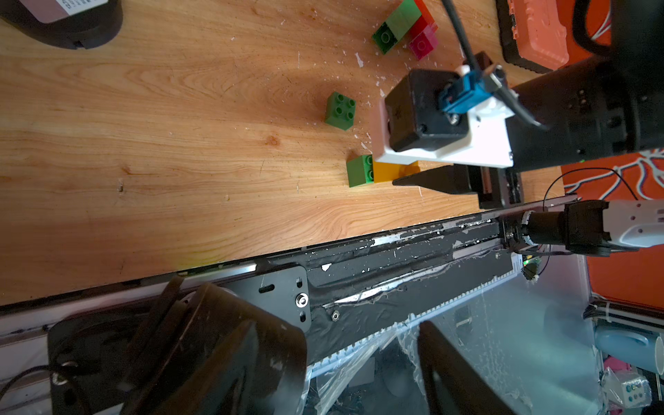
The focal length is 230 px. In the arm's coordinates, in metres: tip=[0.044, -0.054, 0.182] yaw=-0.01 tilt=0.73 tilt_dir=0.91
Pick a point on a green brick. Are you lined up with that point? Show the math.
Green brick: at (360, 166)
Going straight down, the gripper lands at: (258, 267)
Gap right in the picture ~ 0.106 m
Gap up in the picture ~ 0.104 m
Picture right, in the arm's axes = (cos(yaw), sin(yaw)) = (cos(-0.01), sin(-0.01)) = (1.000, -0.010)
Picture up, in the arm's axes = (-sin(yaw), cos(yaw)) = (0.010, 1.000)
Move = gap right * picture right + gap up * picture up = 0.106 * (1.000, -0.010) + 0.104 * (0.010, 1.000) = (0.107, 0.103) m
Target = tip + move = (0.044, -0.054) + (0.107, 0.103) = (0.151, 0.049) m
Length of the move = sqrt(0.107**2 + 0.103**2) = 0.149 m
Lined up (within 0.02 m)? 0.149 >= 0.02, so no
